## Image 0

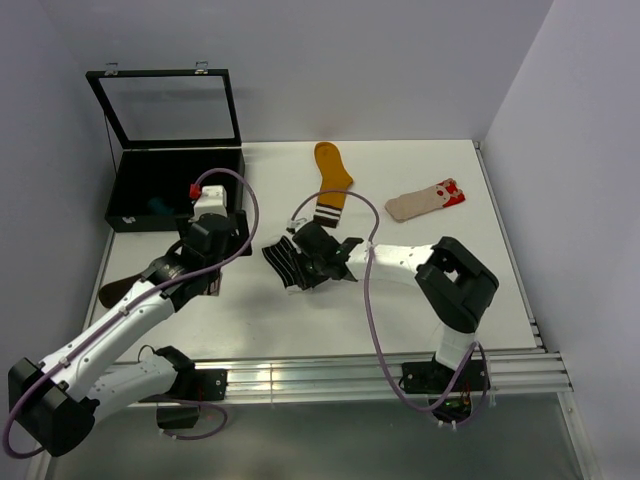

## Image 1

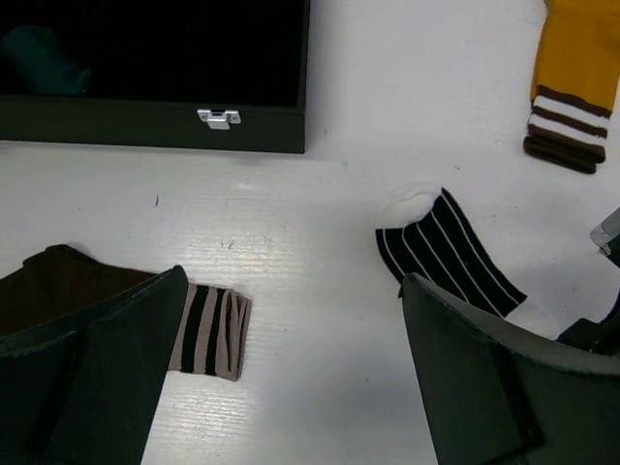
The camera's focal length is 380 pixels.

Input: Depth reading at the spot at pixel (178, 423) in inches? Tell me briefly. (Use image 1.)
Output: About 12.1 inches from the camera.
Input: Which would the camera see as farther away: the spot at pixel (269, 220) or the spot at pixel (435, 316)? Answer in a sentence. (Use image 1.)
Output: The spot at pixel (269, 220) is deeper.
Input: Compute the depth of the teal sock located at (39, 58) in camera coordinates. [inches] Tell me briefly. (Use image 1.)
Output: About 12.3 inches from the camera.
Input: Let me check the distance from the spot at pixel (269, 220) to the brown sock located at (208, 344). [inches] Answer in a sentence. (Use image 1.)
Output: I get 4.6 inches.
